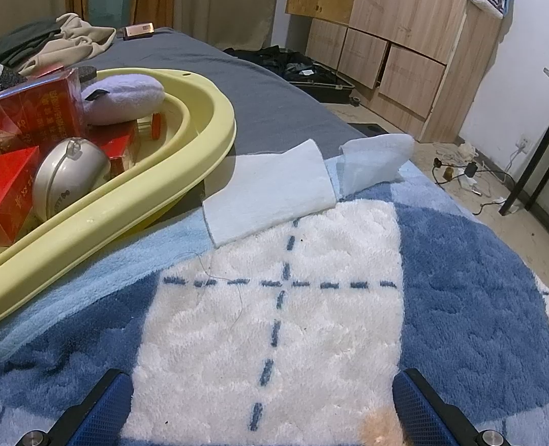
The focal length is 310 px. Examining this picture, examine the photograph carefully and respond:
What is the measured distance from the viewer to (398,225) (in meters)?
0.160

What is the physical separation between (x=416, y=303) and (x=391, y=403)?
0.048 metres

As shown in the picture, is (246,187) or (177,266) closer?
(177,266)

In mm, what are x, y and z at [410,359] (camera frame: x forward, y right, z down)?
(104, 53, 49)

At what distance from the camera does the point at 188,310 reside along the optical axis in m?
0.112

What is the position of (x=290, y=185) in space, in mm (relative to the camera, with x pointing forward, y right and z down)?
(178, 9, -21)

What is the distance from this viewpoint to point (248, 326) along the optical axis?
0.361ft

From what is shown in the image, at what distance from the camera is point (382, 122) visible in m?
1.594

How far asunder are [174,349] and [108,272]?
0.142 feet

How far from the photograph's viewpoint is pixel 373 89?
1616mm

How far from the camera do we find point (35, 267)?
84mm

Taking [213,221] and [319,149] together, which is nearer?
[213,221]

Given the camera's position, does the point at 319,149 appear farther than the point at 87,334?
Yes

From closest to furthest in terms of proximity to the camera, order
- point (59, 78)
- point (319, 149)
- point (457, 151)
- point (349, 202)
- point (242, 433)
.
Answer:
point (242, 433) → point (59, 78) → point (349, 202) → point (319, 149) → point (457, 151)

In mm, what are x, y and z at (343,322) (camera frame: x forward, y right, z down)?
(115, 27, 37)

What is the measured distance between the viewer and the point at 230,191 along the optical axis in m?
0.169

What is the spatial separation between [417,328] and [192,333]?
0.293 feet

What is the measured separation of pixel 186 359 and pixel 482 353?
0.401ft

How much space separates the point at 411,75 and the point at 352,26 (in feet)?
1.426

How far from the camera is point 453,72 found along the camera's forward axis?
128.3cm

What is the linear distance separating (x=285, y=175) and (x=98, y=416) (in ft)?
0.508

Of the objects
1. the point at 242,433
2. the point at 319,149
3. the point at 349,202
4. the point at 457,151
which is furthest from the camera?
the point at 457,151

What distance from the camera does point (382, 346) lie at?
10.8cm
